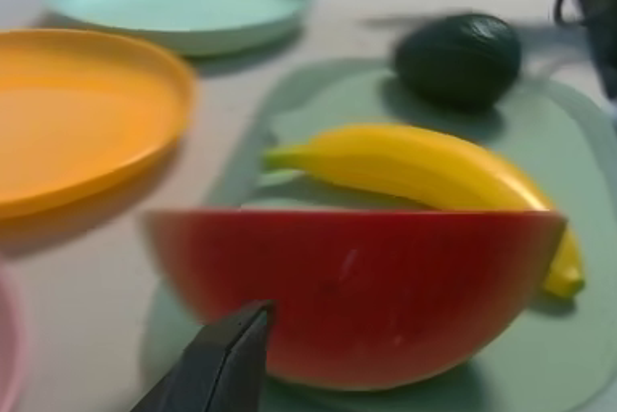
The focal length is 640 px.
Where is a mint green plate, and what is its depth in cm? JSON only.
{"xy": [196, 2], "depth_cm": 51.5}
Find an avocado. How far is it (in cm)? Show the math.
Location: (461, 61)
Edges: (394, 62), (521, 62)
Apparent size = 521 - 394 = 127 px
Actual size ≈ 7.9 cm
Distance from the camera = focal length × actual size / apparent size = 640 × 7.9 / 127 = 39.8 cm
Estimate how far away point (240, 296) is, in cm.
20.2
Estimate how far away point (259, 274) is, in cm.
19.9
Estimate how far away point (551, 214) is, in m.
0.200
